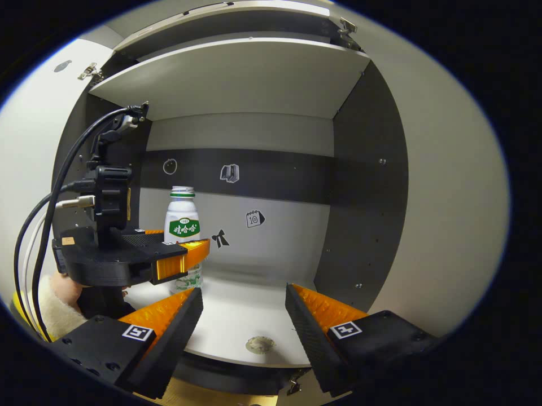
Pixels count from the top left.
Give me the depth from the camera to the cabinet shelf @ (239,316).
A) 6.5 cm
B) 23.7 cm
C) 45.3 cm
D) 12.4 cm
B) 23.7 cm
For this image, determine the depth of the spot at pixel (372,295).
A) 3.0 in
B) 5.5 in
B) 5.5 in
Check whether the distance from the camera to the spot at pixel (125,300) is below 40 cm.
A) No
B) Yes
B) Yes
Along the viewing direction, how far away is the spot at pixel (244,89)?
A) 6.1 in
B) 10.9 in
B) 10.9 in
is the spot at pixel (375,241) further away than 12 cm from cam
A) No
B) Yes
B) Yes
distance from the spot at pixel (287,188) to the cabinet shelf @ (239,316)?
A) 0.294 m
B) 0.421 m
A) 0.294 m
